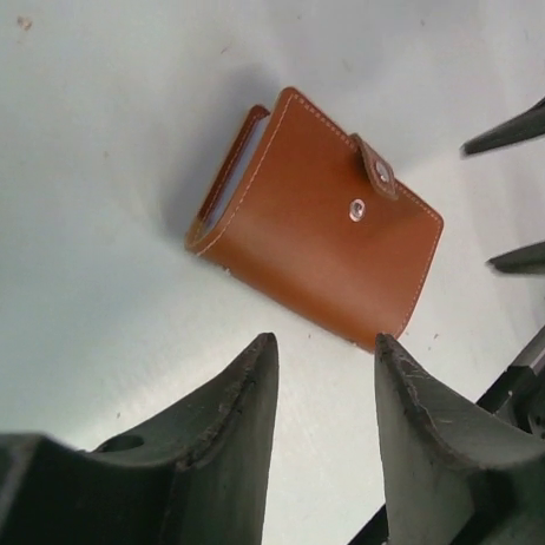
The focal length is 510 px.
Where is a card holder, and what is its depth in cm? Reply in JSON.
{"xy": [312, 223], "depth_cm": 19.9}
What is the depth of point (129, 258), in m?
0.183
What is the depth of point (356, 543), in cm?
24.7
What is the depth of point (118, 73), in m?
0.183
